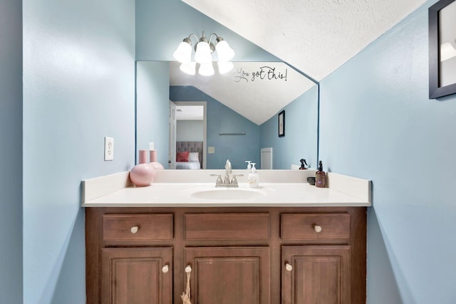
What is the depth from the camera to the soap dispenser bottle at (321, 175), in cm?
131.5
